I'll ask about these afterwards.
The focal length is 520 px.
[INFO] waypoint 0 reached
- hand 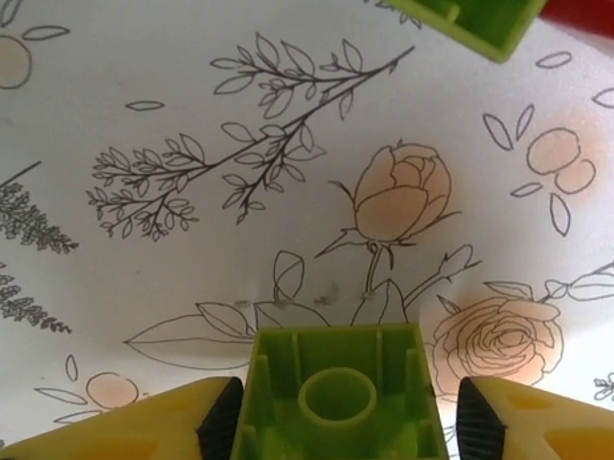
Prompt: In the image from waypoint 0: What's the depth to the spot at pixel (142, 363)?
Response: 10.7 cm

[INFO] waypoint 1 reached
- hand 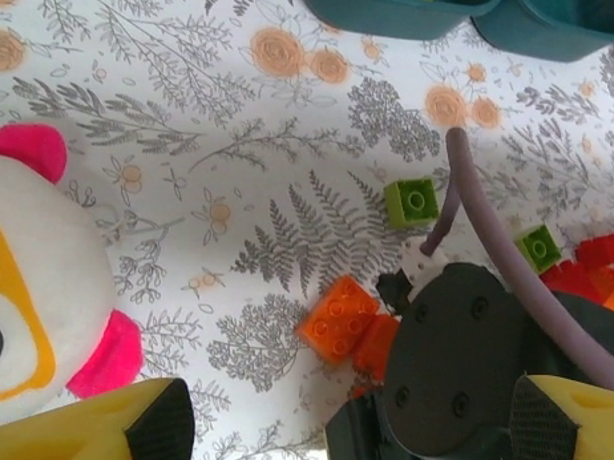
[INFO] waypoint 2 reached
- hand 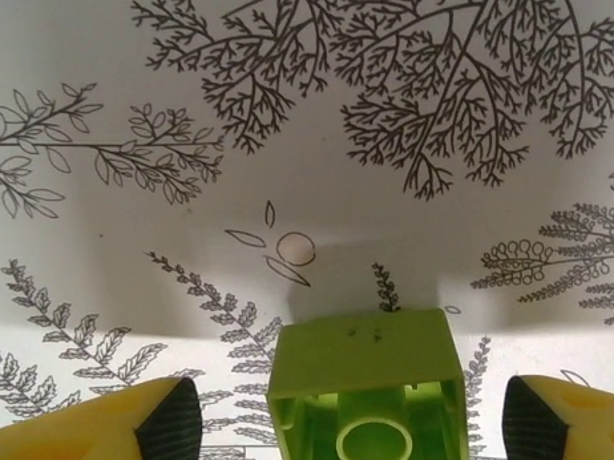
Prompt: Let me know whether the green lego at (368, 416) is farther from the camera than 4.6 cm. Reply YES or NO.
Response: YES

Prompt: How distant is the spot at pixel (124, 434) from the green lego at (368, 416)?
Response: 3.8 cm

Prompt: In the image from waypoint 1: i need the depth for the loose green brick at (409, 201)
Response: 36.3 cm

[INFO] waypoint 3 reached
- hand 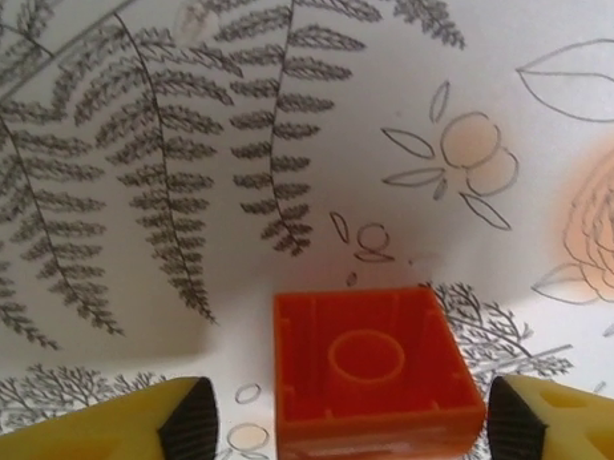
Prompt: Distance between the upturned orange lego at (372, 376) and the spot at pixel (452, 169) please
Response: 3.8 cm

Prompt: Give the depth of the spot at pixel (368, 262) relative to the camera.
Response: 9.9 cm

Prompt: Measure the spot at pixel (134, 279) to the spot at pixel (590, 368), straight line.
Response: 10.3 cm

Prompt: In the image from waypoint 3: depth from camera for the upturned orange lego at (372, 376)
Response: 8.7 cm

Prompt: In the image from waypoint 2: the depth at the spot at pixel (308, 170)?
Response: 9.3 cm

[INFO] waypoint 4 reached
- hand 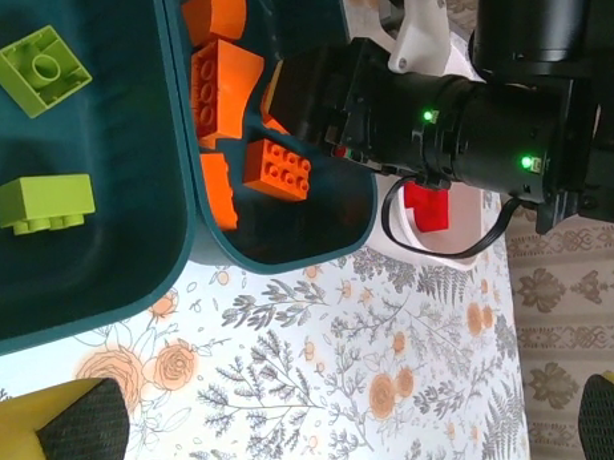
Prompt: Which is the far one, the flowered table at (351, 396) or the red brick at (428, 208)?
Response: the red brick

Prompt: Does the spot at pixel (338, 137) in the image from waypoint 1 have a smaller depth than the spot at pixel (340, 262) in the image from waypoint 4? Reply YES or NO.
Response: YES

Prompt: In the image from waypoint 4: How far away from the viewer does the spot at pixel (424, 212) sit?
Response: 54.1 cm

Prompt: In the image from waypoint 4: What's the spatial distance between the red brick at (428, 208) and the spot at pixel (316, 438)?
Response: 25.8 cm

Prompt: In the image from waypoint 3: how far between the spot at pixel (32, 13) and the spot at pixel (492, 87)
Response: 7.0 cm

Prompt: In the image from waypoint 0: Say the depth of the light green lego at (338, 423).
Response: 8.2 cm

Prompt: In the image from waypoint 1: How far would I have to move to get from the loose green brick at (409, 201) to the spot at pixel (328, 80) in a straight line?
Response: 11.1 cm

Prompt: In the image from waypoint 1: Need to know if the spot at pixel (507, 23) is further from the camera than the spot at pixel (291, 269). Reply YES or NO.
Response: YES

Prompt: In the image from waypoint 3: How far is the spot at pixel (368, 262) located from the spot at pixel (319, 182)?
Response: 1.9 cm

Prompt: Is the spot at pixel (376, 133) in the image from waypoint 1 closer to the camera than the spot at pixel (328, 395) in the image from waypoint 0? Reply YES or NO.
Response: NO

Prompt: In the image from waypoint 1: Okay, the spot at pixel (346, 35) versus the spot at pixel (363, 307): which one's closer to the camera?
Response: the spot at pixel (363, 307)

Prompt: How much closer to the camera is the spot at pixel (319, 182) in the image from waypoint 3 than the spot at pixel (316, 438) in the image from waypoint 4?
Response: 31.1 cm

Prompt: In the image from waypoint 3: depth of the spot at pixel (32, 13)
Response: 7.4 cm

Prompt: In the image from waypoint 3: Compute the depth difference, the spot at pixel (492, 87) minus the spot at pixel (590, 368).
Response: -3.5 cm

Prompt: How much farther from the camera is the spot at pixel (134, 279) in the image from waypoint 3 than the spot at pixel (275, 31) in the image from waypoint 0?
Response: 2.1 cm

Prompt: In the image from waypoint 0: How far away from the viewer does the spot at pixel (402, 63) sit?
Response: 7.7 cm

